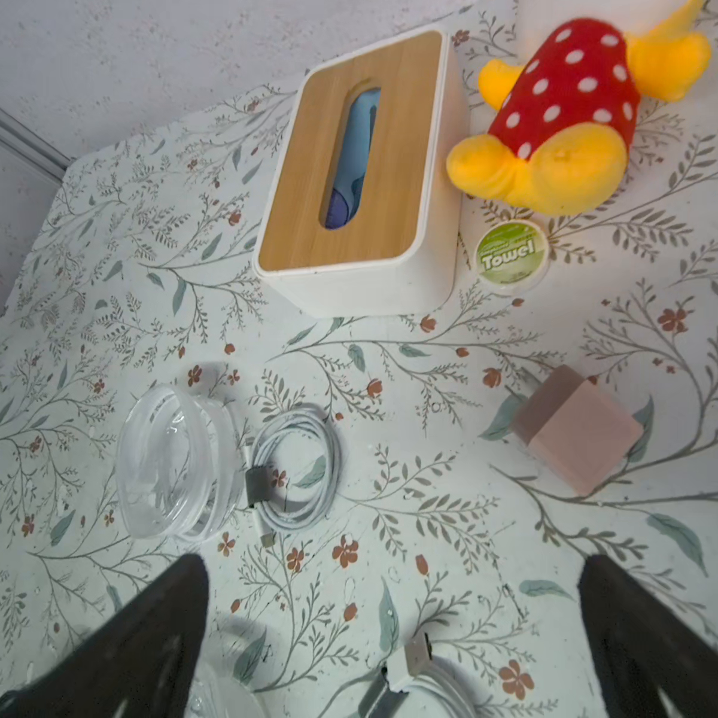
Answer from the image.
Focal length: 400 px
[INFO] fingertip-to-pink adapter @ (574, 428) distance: 0.128 m.
